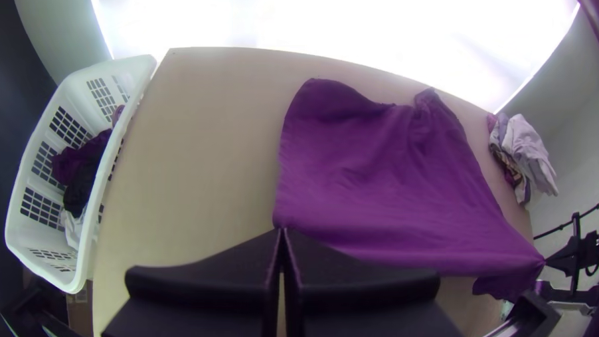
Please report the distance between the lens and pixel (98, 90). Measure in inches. 18.3 in.
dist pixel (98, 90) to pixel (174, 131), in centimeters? 42.4 cm.
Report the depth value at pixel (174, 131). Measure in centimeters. 37.3 cm.
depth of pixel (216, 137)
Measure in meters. 0.383 m.
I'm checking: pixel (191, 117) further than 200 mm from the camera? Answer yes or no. Yes.
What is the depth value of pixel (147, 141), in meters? 0.351 m.
